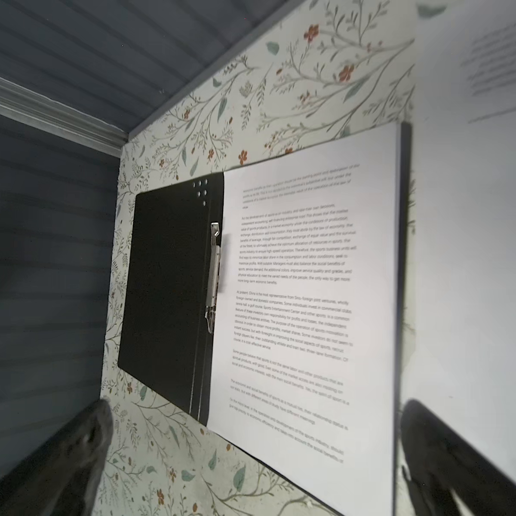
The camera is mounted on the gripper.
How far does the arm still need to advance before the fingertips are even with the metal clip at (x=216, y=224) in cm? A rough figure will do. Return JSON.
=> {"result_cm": 28}
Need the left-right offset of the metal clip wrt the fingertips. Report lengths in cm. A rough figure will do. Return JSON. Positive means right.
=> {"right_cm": -5}
